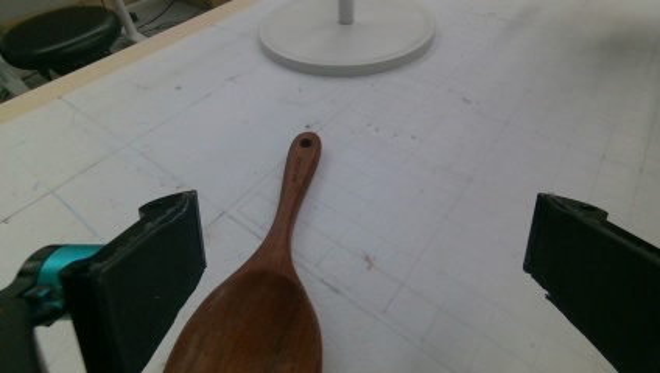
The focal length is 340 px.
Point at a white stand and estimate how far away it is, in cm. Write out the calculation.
Position in the image: (379, 38)
Edge pixels: (260, 38), (431, 38)
Size in pixels = 431 - 260 = 171 px
Real size: about 19.4 cm
Depth = focal length * real size / size in pixels = 340 * 19.4 / 171 = 38.6 cm
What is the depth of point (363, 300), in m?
0.186
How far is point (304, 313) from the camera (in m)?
0.170
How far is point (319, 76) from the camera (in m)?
0.345
